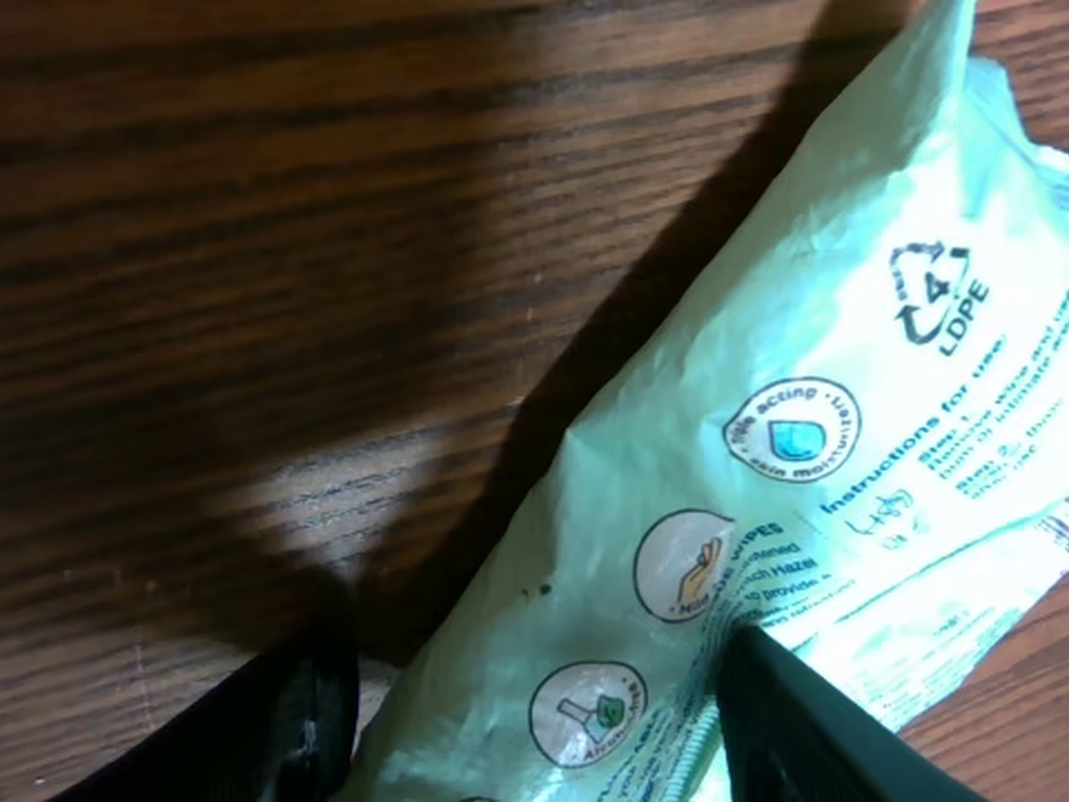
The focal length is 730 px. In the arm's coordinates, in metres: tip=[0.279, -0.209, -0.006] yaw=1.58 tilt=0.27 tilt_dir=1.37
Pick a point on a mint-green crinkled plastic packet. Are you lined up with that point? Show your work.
Mint-green crinkled plastic packet: at (909, 399)
Going straight down, the gripper lands at: (520, 658)
Error right in the picture ≈ 0.039 m
Error up in the picture ≈ 0.040 m
Picture right, in the arm's axes = (cos(yaw), sin(yaw)) = (cos(1.58), sin(1.58)) = (-0.009, 1.000)
Picture up, in the arm's axes = (-sin(yaw), cos(yaw)) = (-1.000, -0.009)
Move = error right * picture right + error up * picture up = 0.039 * (-0.009, 1.000) + 0.040 * (-1.000, -0.009) = (-0.040, 0.039) m
New position = tip + move = (0.279, -0.209) + (-0.040, 0.039) = (0.239, -0.170) m
Distance to move = sqrt((-0.040)^2 + 0.039^2) = 0.056 m
Lined up (within 0.02 m)? 0.056 >= 0.02, so no
